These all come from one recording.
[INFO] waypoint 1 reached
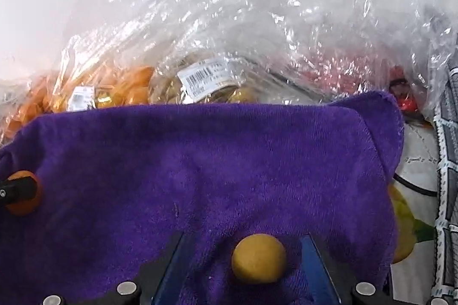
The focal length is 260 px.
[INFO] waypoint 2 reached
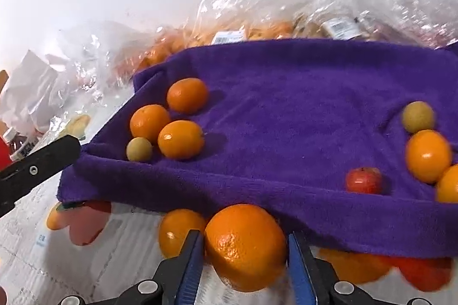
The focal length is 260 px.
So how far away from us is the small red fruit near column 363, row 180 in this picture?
0.137m
